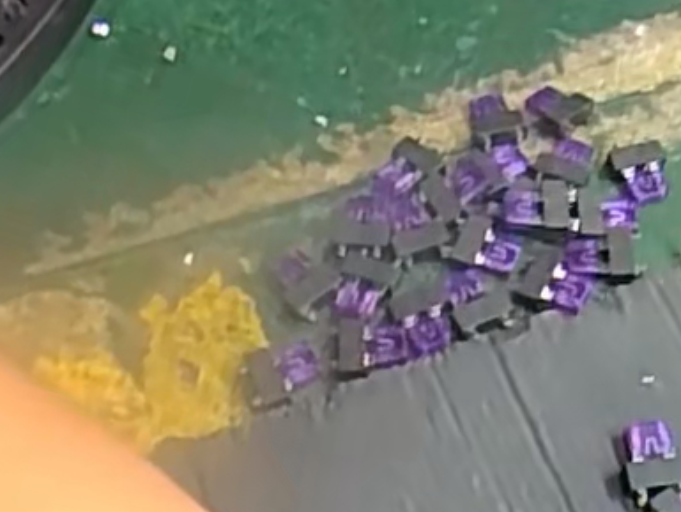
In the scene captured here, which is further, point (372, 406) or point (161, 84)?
point (161, 84)

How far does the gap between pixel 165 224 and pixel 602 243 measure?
12.8cm

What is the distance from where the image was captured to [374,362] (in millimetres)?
304

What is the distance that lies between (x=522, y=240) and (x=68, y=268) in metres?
0.131

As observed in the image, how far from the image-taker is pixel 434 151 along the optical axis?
342 millimetres

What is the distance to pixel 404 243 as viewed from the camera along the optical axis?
0.321 metres

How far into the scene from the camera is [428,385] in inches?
11.72

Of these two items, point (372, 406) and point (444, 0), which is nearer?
point (372, 406)

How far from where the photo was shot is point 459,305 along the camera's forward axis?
12.12 inches

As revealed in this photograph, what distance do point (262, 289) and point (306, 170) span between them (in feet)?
0.151

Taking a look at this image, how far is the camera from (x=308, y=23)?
14.98 inches

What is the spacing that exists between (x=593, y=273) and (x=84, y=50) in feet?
0.628

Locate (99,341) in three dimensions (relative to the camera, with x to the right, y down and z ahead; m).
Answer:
(-0.065, 0.023, 0.320)

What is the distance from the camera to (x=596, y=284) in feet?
1.010

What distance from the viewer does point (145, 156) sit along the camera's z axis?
360mm

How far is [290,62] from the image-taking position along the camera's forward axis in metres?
0.369

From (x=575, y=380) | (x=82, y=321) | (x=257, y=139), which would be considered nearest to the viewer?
(x=575, y=380)

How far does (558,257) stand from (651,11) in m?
0.112

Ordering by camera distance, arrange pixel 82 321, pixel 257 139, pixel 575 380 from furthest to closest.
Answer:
pixel 257 139 → pixel 82 321 → pixel 575 380

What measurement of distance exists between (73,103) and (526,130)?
0.146 metres

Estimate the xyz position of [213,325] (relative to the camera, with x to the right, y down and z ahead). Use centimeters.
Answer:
(-3.4, 1.9, 31.8)

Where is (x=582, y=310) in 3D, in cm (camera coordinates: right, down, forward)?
(6.6, 1.5, 30.3)
